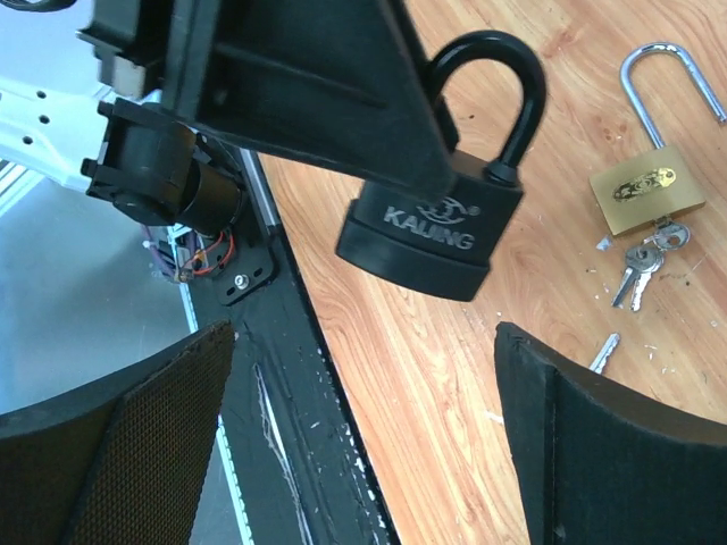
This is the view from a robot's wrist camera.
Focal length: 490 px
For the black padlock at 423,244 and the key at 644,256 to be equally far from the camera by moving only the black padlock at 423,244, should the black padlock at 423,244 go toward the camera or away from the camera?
Away from the camera.

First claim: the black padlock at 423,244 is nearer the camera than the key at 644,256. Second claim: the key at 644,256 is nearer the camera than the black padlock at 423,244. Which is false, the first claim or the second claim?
The second claim.

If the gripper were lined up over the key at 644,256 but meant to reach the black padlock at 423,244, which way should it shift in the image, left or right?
Left.

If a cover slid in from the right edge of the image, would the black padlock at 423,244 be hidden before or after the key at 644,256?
After.

